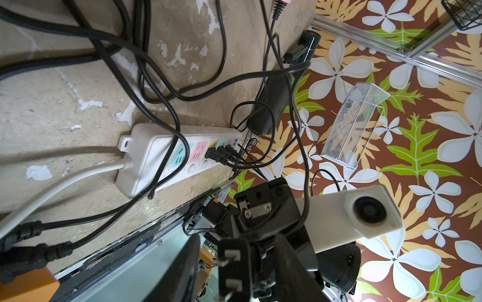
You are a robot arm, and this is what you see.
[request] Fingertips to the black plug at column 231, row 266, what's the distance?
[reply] 1.1 cm
